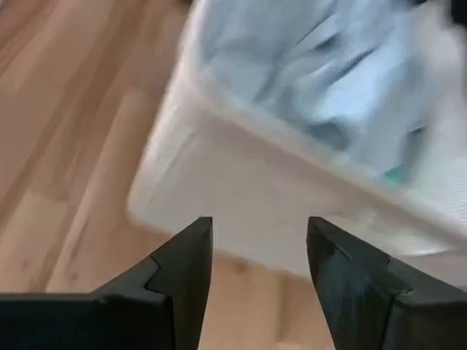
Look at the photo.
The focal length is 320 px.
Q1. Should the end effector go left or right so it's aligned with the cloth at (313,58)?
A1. Compared with the jaws, the cloth at (313,58) is off to the right.

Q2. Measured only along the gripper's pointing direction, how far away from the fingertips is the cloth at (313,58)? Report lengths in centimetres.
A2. Moving straight along its axis, the tool tip reaches the level of the cloth at (313,58) after 23.1 cm.

